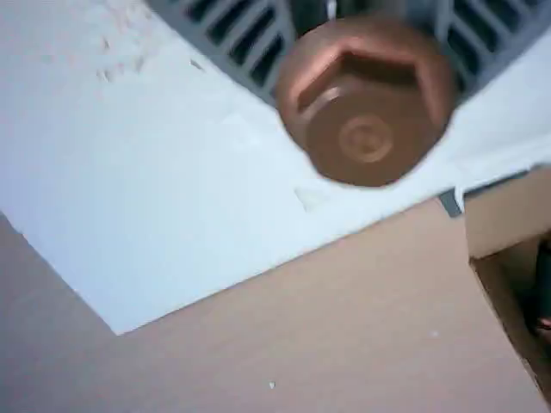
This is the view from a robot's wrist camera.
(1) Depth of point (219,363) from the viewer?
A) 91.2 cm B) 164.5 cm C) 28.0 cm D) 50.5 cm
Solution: C) 28.0 cm
